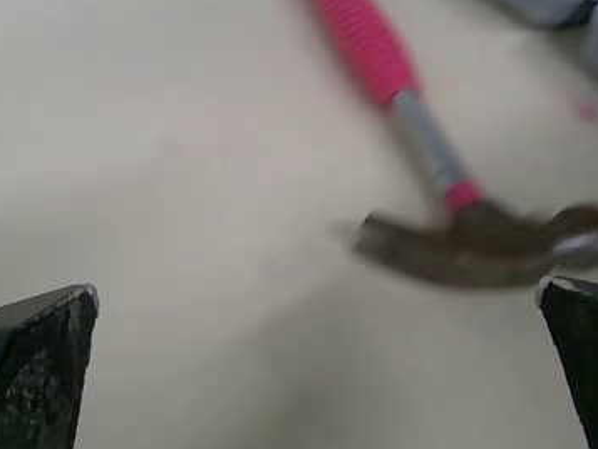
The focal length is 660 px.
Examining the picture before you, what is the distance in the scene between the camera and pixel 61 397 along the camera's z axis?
0.272 ft

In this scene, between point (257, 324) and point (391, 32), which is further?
point (391, 32)

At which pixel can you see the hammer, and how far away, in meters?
[426,163], 0.209 meters

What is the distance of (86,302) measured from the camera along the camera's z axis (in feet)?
0.318

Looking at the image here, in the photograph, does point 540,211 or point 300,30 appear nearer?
point 540,211

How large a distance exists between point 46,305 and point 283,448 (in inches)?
2.90

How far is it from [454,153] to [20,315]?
0.514 ft

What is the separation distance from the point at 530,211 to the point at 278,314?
0.301ft

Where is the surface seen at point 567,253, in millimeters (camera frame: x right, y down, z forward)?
(75, 8, 187)

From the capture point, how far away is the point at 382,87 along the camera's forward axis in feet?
0.742

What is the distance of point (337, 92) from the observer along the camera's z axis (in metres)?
0.228

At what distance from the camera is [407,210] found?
19.8 centimetres

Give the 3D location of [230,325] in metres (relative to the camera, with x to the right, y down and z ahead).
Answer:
(-0.017, 0.025, 0.159)

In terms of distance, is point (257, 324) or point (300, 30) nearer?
point (257, 324)

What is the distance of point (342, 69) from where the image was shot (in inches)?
9.34

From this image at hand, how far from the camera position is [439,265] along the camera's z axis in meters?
0.181

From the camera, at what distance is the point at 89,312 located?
0.321 ft

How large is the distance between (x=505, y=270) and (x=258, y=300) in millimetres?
68
